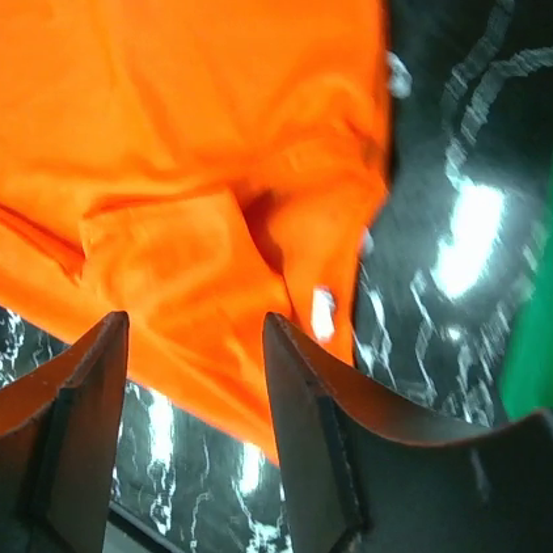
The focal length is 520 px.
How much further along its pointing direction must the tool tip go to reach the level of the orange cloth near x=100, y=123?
202 millimetres

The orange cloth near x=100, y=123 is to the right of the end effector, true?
No

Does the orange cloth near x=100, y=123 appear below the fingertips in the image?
No

